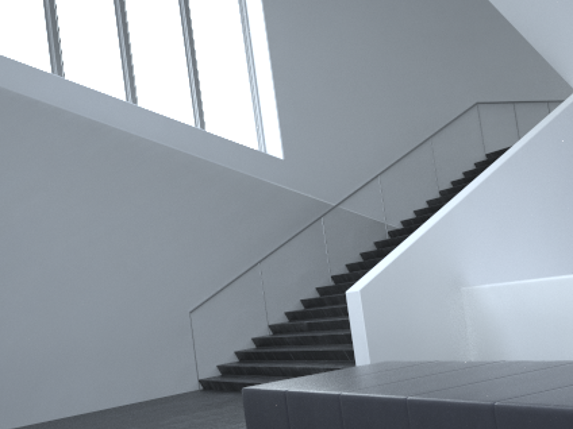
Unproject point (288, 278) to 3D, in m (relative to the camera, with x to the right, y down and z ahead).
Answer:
(0.05, 1.12, 21.36)

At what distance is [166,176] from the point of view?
2021 centimetres

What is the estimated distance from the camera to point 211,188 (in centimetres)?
2068

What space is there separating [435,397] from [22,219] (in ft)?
39.7

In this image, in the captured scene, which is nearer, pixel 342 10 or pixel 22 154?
pixel 22 154

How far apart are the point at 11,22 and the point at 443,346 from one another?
932 cm

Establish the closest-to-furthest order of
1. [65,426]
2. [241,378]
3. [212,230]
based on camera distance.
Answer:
1. [65,426]
2. [241,378]
3. [212,230]

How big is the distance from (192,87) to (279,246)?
10.5ft

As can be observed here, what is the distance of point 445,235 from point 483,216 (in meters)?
0.88

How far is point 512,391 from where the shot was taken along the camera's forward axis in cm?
725

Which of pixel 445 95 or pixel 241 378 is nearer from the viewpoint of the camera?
pixel 241 378

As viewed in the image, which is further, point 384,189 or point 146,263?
point 384,189

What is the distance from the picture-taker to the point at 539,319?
1332cm

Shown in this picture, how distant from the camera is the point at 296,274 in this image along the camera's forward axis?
21.5 m

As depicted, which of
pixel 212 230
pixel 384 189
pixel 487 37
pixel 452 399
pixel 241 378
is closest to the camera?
pixel 452 399

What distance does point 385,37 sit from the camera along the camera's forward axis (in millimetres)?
23517

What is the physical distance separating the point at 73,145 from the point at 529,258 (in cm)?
753

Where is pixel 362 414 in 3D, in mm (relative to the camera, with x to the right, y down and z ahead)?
(549, 1423, 8624)

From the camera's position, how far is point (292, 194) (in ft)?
71.0

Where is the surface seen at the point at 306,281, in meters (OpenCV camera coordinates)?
(0.36, 1.19, 21.59)

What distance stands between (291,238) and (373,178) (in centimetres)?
232

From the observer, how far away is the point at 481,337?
48.0 feet

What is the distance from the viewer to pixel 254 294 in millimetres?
20902
